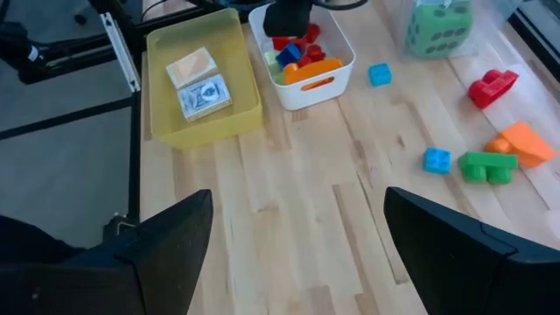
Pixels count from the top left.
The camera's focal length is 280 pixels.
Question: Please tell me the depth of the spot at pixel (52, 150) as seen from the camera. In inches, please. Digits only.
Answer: 64.5

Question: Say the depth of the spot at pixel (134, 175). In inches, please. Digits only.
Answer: 19.9

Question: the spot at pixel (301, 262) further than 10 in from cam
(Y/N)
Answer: Y

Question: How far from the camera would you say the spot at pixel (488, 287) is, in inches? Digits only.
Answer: 2.4

